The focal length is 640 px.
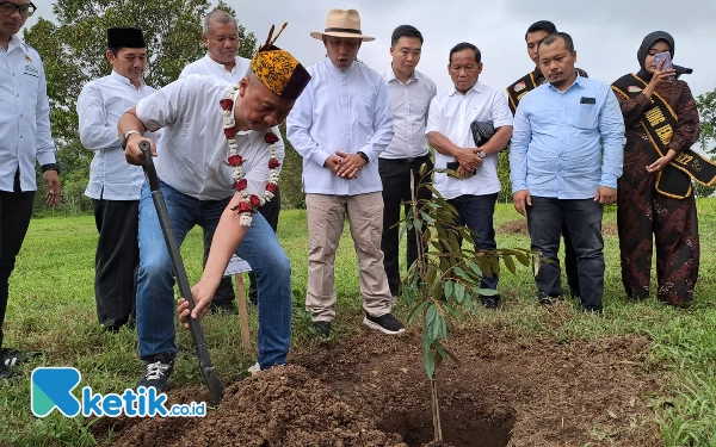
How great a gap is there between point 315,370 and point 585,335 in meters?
1.69

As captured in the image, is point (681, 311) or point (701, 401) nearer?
point (701, 401)

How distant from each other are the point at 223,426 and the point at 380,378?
1.26 m

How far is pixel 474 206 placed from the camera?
495cm

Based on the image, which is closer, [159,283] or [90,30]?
[159,283]

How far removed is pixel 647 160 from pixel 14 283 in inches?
282

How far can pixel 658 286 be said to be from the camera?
496 centimetres

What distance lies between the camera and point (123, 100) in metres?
4.56

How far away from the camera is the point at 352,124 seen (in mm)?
4379

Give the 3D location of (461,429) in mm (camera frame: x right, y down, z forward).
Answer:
(510, 1020, 3176)

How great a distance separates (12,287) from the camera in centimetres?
739

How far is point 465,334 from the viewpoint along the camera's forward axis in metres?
4.21

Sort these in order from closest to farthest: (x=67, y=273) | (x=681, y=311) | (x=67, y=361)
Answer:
(x=67, y=361), (x=681, y=311), (x=67, y=273)

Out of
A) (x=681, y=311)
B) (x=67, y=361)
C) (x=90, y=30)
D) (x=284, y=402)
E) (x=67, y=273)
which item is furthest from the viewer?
(x=90, y=30)

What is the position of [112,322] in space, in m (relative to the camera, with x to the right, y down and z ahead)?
(-1.66, 0.67, 4.35)

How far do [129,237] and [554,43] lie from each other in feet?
10.7

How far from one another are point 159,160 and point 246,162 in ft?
1.75

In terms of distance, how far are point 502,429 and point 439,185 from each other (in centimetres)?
238

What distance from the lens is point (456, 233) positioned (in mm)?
2842

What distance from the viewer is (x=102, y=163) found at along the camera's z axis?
14.8 feet

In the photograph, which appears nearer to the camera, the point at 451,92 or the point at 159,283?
the point at 159,283

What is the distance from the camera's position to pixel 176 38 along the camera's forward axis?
14.0 meters

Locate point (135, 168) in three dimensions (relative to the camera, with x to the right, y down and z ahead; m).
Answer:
(-1.55, -0.38, 4.48)
